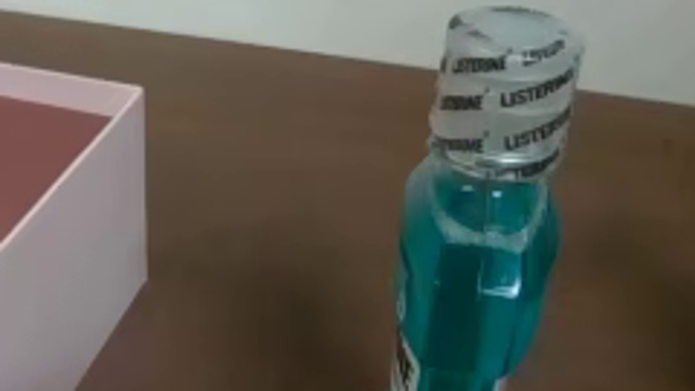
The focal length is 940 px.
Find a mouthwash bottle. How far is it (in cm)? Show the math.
Location: (479, 238)
Edge pixels: (396, 304), (536, 326)
Apparent size = √((536 − 396)² + (326 − 304)²) = 142 px
True size ≈ 3.3 cm
Distance = focal length × true size / apparent size = 940 × 3.3 / 142 = 21.8 cm
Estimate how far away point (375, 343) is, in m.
0.38
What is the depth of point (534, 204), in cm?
21.6
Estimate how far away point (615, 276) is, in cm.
43.6
